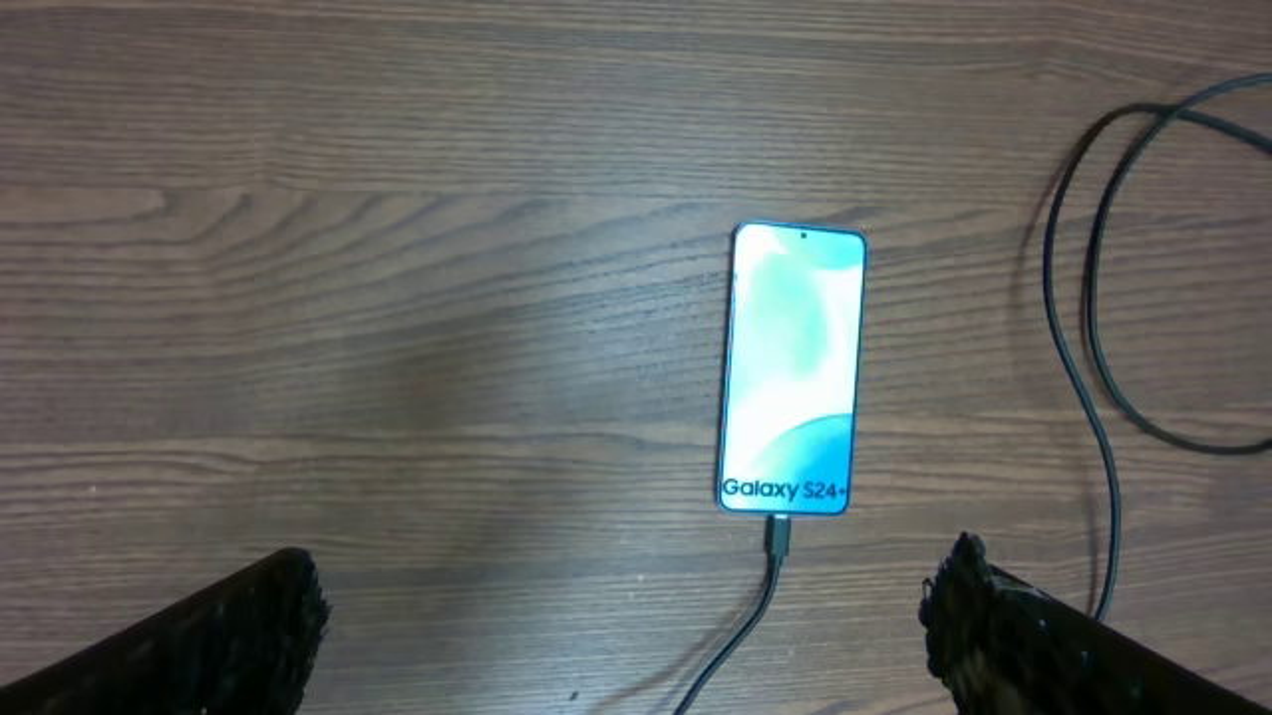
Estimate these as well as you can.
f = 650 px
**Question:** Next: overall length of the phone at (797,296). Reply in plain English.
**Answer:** Best guess, 15.6 centimeters.

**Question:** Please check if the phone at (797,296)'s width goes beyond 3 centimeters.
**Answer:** Yes

